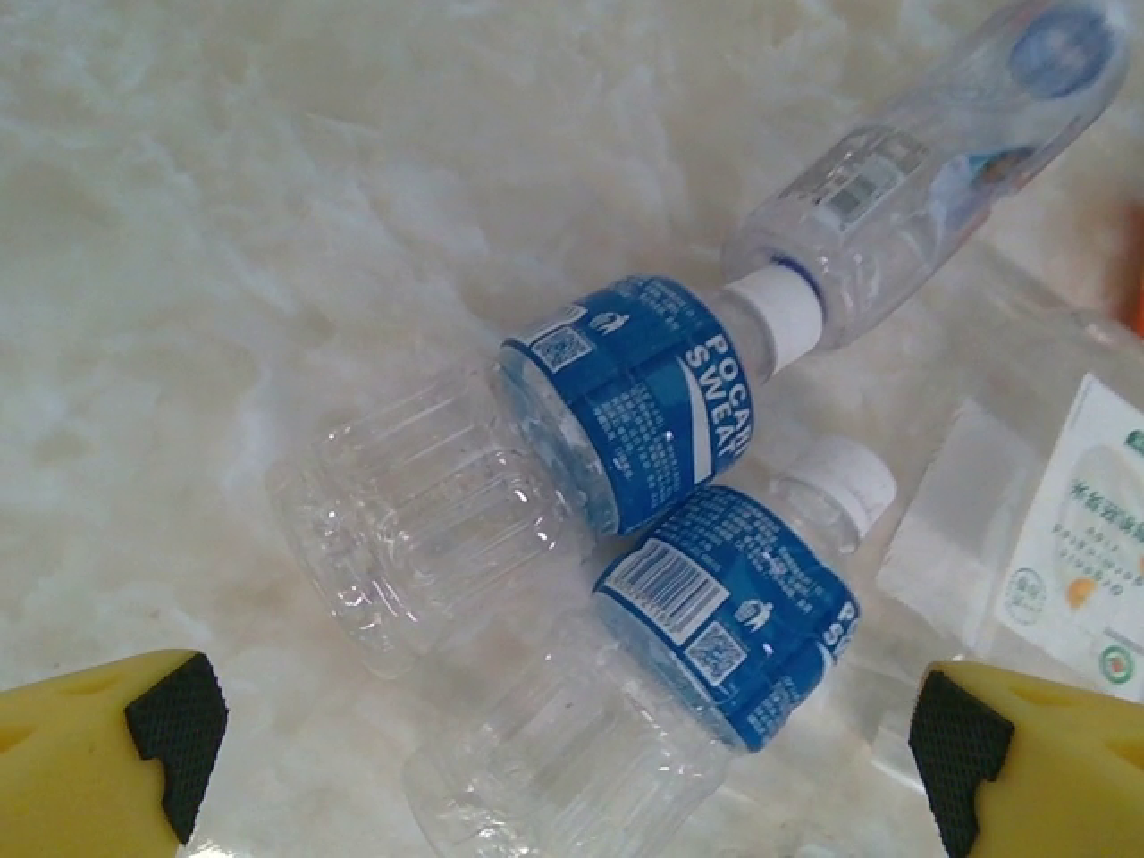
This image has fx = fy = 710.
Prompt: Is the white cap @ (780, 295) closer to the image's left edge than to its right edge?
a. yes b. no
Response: b

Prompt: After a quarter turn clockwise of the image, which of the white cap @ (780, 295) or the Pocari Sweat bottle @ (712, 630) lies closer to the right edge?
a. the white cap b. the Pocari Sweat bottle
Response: a

